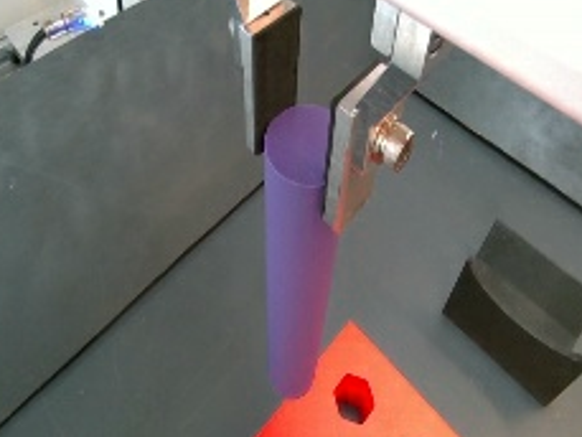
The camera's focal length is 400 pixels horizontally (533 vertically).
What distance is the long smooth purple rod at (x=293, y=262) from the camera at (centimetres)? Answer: 17.3 centimetres from the camera.
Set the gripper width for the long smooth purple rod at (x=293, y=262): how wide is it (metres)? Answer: Just about 0.031 metres.
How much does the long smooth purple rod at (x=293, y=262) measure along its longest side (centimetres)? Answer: Probably 15.4 centimetres.
